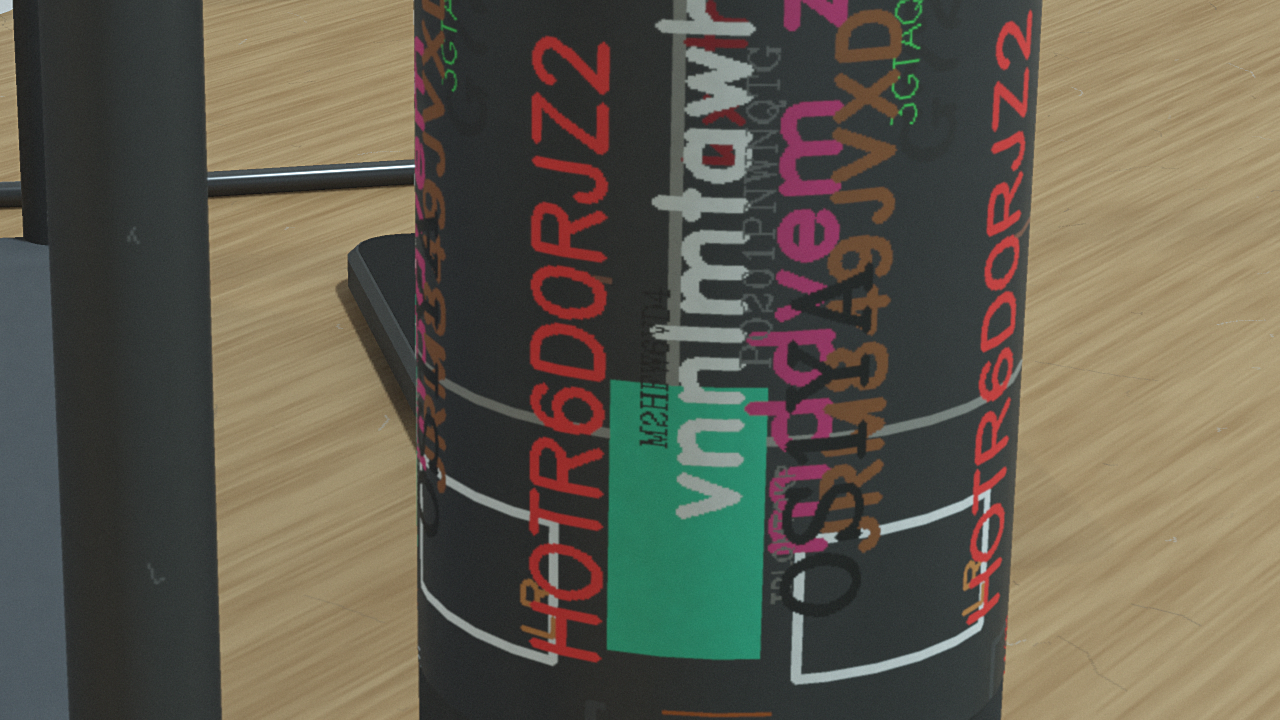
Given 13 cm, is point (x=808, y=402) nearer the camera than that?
no
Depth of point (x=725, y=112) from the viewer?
28.5 cm
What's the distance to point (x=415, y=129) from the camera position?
31.1 cm
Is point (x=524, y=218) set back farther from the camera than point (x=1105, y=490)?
no
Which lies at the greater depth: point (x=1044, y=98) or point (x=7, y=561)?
point (x=1044, y=98)
